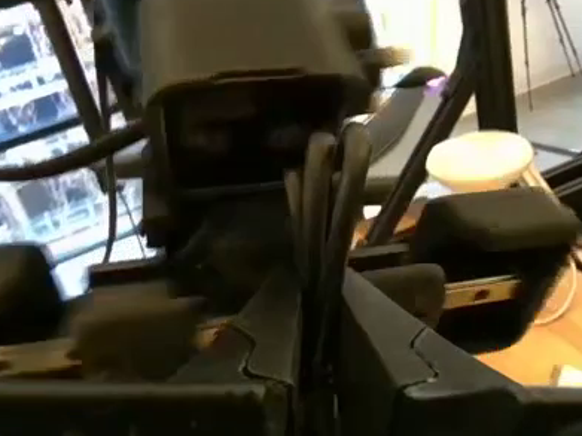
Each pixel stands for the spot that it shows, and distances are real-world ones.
The distance separating the spot at (x=581, y=219) and the spot at (x=573, y=421) is roughly 28.3 inches.
The distance from the camera to the spot at (x=538, y=6) is 130.0 inches.
The z-distance from the camera to the spot at (x=29, y=57) is 105.2 inches.
The distance from the camera to the spot at (x=341, y=30) comes out to 4.7 inches.
The spot at (x=29, y=57) and the spot at (x=280, y=427) are 125.3 inches apart.
Between the spot at (x=581, y=219) and the spot at (x=280, y=427), the one closer to the camera is the spot at (x=280, y=427).
Between the spot at (x=402, y=18) and the spot at (x=573, y=421), the one that comes first in depth is the spot at (x=573, y=421).
